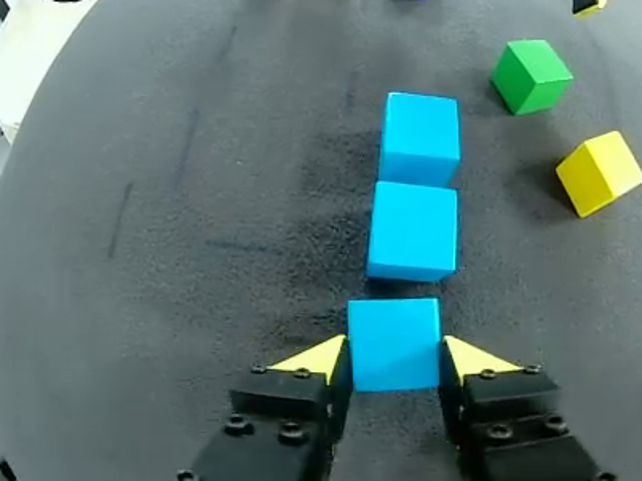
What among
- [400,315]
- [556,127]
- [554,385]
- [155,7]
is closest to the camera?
[554,385]

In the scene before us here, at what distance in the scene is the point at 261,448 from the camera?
0.064 m

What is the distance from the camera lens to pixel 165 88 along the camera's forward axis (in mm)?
180

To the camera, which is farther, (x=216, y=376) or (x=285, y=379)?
(x=216, y=376)

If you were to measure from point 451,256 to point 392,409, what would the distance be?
0.069 metres

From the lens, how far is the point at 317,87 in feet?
0.550

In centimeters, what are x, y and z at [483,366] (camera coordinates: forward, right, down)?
(8.0, 4.2, 3.6)

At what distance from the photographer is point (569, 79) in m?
0.124

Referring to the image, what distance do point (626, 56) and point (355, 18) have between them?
23.2 cm

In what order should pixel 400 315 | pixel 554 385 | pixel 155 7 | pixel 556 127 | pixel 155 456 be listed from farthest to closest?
pixel 155 7
pixel 556 127
pixel 155 456
pixel 400 315
pixel 554 385

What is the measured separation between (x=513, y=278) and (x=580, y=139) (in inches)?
3.92

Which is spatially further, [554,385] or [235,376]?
[235,376]

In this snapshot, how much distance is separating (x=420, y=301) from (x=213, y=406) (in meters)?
0.102

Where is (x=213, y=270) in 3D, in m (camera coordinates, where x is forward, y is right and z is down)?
(0.147, -0.049, 0.014)

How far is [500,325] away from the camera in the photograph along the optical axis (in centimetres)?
12.7

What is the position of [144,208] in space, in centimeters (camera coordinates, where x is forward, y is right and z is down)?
(15.9, -9.4, -1.4)

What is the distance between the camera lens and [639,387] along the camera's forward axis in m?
0.105

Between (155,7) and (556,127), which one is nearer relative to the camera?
(556,127)

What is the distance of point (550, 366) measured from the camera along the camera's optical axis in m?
0.119

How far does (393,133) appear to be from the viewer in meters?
0.122

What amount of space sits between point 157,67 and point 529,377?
25.2 centimetres

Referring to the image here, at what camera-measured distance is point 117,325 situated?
0.475ft

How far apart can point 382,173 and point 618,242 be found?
136 millimetres
